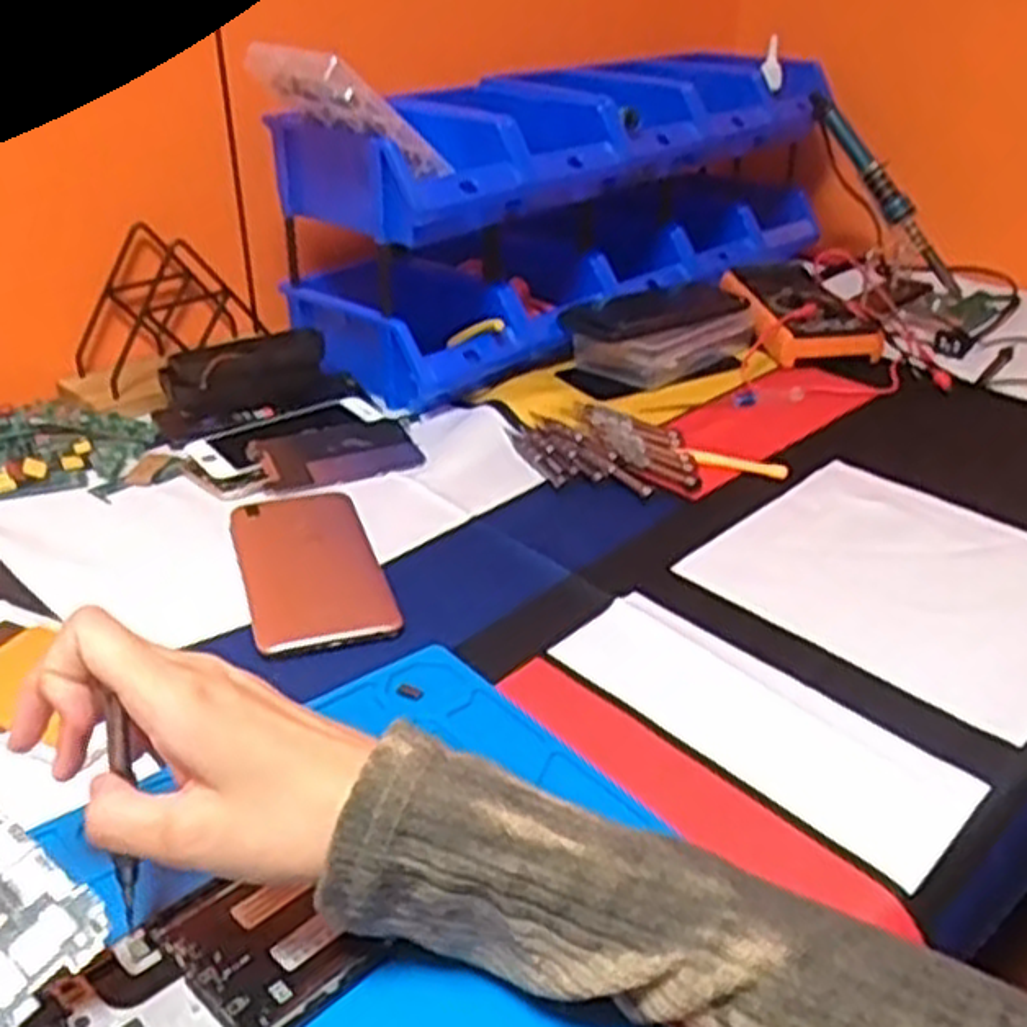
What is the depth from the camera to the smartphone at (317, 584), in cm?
60.5
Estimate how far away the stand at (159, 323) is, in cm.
83.8
